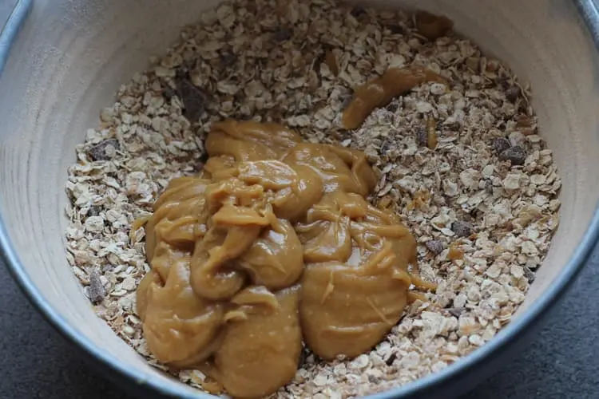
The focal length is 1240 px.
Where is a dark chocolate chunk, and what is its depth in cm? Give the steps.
Pixel: (191, 98)
Edges: (180, 77), (199, 119)
Size in the image = sqrt((199 - 180)**2 + (119 - 77)**2) = 46 px
Actual size ~ 1.7 cm
Distance from the camera = focal length * actual size / size in the image = 1240 * 1.7 / 46 = 45.8 cm
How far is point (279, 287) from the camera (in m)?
0.401
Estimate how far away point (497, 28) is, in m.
0.436
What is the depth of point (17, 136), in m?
0.413
